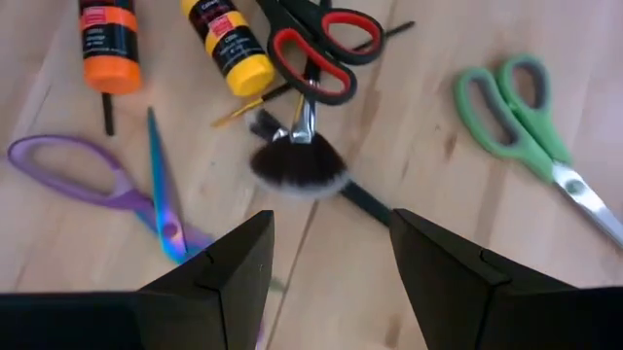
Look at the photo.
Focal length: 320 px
If the picture loses rows of pixels from its top, does the red scissors at pixel (x=316, y=40) outlast the dark fan brush at pixel (x=297, y=165)?
=> no
Plotting raw top-origin pixel (x, y) centers on a standard y-up chart, which point sits nearer the chart's top, the dark fan brush at pixel (x=297, y=165) or the red scissors at pixel (x=316, y=40)?
=> the dark fan brush
